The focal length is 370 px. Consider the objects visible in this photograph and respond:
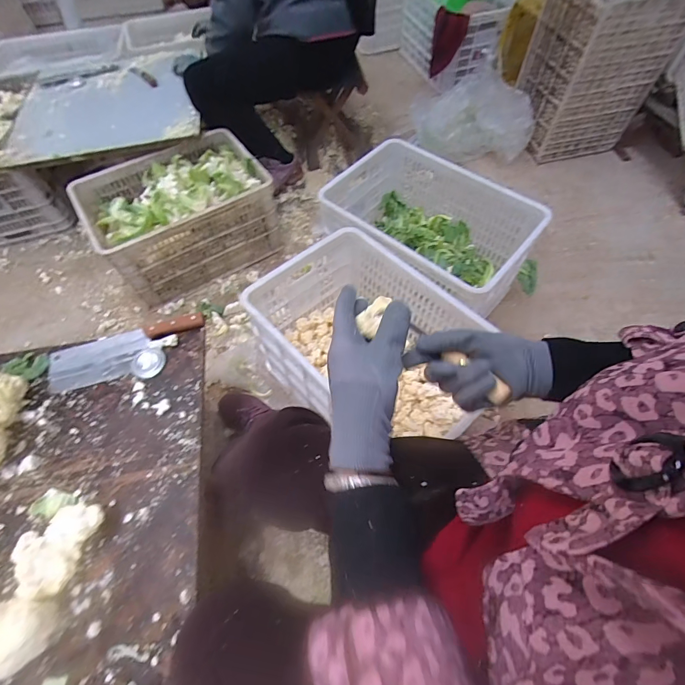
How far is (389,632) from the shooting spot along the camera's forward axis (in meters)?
0.252

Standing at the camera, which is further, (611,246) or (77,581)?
(611,246)

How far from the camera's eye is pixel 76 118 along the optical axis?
4.309 ft

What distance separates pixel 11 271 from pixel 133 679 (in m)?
1.430

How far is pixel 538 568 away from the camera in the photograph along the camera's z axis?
0.230m

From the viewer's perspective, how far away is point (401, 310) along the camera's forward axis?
1.154 feet

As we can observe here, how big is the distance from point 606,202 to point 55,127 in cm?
200.1

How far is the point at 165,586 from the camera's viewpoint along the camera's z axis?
0.538 m

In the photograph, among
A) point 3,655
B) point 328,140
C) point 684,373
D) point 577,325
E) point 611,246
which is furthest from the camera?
point 328,140

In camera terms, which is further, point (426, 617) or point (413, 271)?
point (413, 271)

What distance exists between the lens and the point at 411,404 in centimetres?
93.5

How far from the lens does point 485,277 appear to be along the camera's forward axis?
1.144 m

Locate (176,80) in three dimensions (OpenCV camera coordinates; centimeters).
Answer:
(-61.9, -97.3, 136.7)

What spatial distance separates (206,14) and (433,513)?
2275mm

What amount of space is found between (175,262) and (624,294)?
141.5cm

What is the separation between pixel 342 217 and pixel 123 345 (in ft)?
2.041

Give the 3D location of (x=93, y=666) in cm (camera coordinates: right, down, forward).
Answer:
(-33.4, 43.4, 49.3)

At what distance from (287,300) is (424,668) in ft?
2.688

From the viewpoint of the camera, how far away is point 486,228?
3.655 feet

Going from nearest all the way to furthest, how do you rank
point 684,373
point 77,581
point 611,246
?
point 684,373 → point 77,581 → point 611,246

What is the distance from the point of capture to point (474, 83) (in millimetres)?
1429

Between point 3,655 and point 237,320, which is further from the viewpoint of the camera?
point 237,320

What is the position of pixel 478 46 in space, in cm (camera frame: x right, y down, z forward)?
(67.0, -146.1, 181.3)
